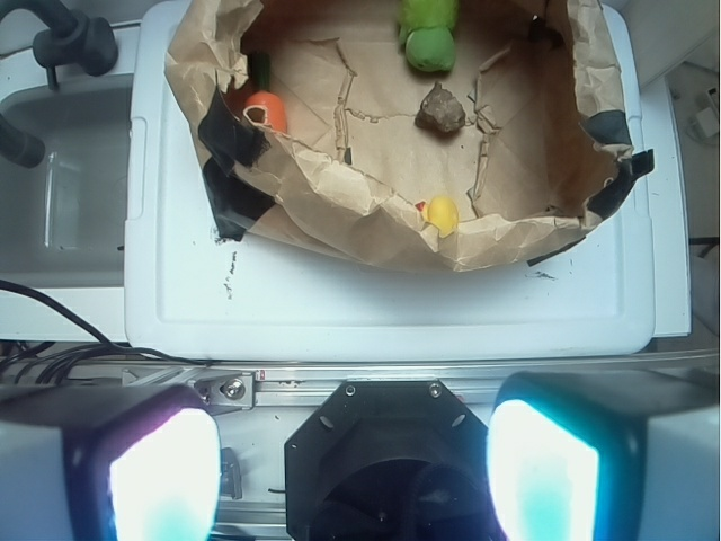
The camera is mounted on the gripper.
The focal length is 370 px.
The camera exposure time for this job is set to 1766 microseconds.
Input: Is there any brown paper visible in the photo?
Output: Yes, brown paper is visible in the photo.
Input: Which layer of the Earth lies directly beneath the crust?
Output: The mantle
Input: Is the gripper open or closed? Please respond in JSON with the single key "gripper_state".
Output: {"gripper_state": "open"}
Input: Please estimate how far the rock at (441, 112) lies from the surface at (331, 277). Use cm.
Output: 14.5 cm
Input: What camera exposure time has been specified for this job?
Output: The specified camera exposure time is 1766 microseconds.
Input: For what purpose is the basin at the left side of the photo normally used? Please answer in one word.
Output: Washing
